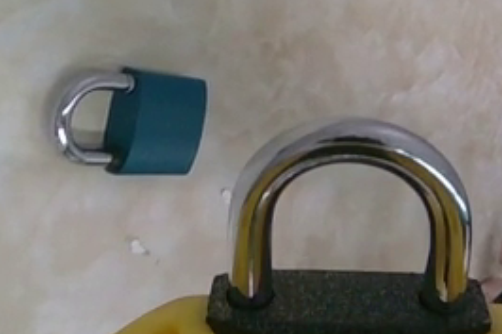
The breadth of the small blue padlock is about 3.5cm.
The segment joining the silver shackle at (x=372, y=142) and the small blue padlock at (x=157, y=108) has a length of 19.4cm.
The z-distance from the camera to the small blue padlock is 25.9cm.
